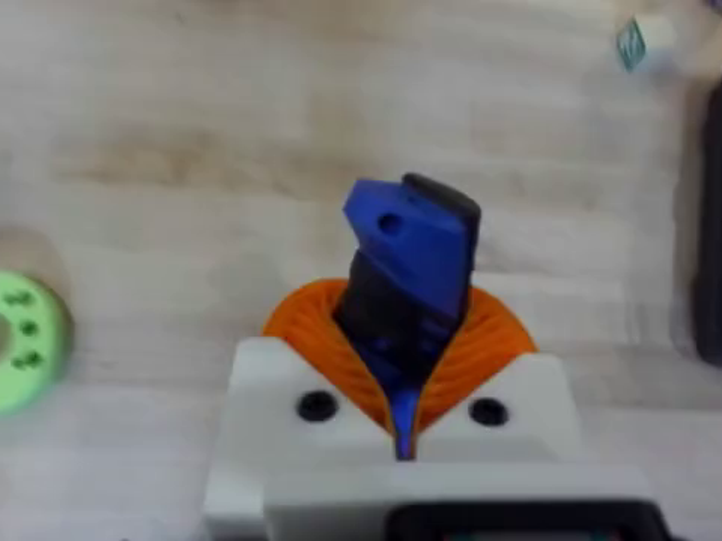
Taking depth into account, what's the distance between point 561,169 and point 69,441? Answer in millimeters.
409
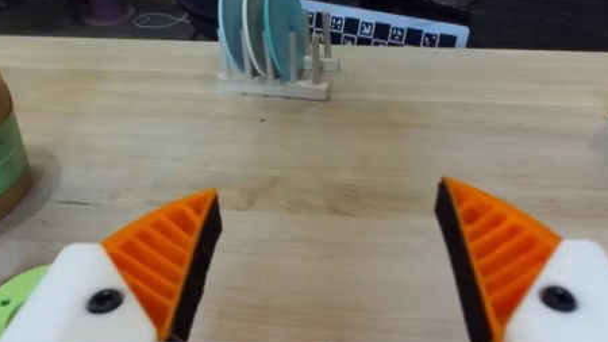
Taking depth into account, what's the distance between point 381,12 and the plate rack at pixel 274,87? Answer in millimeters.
1101
